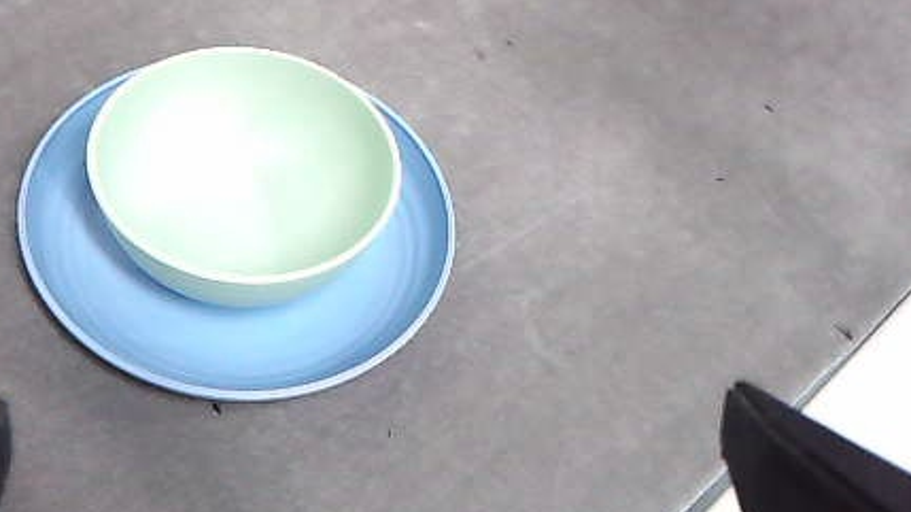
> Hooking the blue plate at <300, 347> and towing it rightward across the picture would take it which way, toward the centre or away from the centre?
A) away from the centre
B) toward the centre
B)
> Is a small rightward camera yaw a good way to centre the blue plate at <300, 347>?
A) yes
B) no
B)
